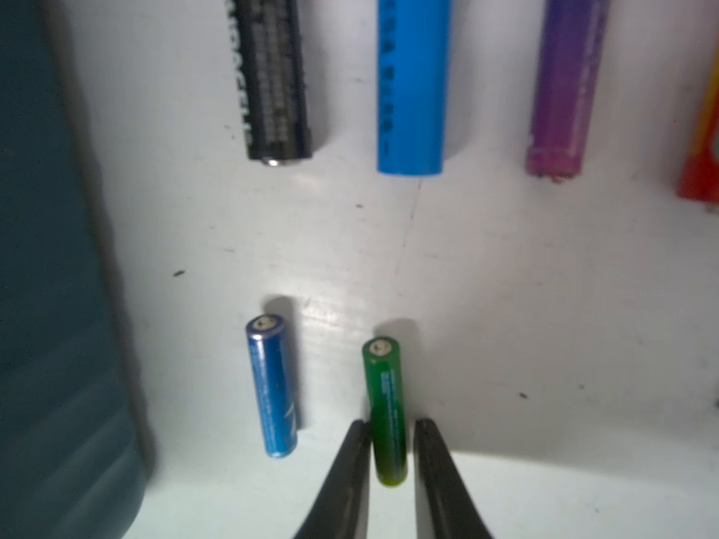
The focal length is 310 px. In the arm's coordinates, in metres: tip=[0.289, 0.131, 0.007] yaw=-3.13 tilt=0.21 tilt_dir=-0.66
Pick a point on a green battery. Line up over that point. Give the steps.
Green battery: pixel (384, 393)
Where the gripper would land: (385, 439)
Offset right in the image ≈ 0.000 m
Offset up in the image ≈ 0.020 m
Image right, in the arm's axes = (cos(yaw), sin(yaw)) = (cos(-3.13), sin(-3.13)) = (-1.000, -0.012)
Image up, in the arm's axes = (-sin(yaw), cos(yaw)) = (0.012, -1.000)
Move = offset right × image right + offset up × image up = 0.000 × (-1.000, -0.012) + 0.020 × (0.012, -1.000) = (0.000, -0.020) m
Goal = tip + move = (0.289, 0.131) + (0.000, -0.020) = (0.289, 0.111) m
Distance to move = √(0.000² + (-0.020)²) = 0.02000 m
Lined up to begin with (within 0.02 m)? 0.02000 ≥ 0.02, so no
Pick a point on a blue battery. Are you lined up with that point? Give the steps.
Blue battery: pixel (272, 384)
Where the gripper would land: (385, 439)
Offset right in the image ≈ -0.032 m
Offset up in the image ≈ 0.019 m
Image right, in the arm's axes = (cos(yaw), sin(yaw)) = (cos(-3.13), sin(-3.13)) = (-1.000, -0.012)
Image up, in the arm's axes = (-sin(yaw), cos(yaw)) = (0.012, -1.000)
Move = offset right × image right + offset up × image up = -0.032 × (-1.000, -0.012) + 0.019 × (0.012, -1.000) = (0.032, -0.019) m
Goal = tip + move = (0.289, 0.131) + (0.032, -0.019) = (0.321, 0.112) m
Distance to move = √(0.032² + (-0.019)²) = 0.037 m
Lined up (within 0.02 m)? 0.037 ≥ 0.02, so no
